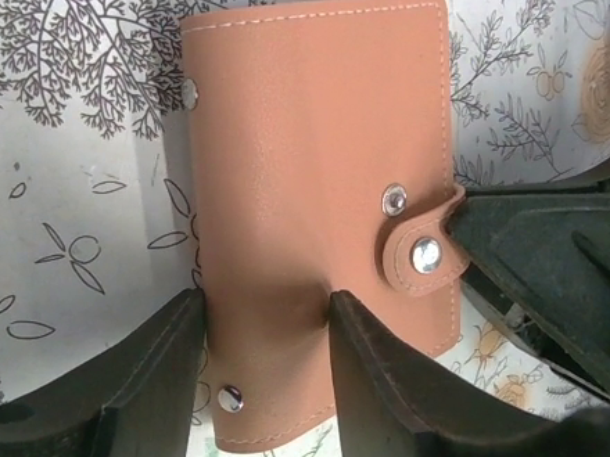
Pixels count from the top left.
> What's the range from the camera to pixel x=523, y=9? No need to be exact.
8 in
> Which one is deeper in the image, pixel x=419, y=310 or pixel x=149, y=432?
Pixel x=419, y=310
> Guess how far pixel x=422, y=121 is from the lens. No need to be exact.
6 in
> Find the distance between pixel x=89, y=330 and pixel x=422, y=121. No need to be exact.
4 in
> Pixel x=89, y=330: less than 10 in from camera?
Yep
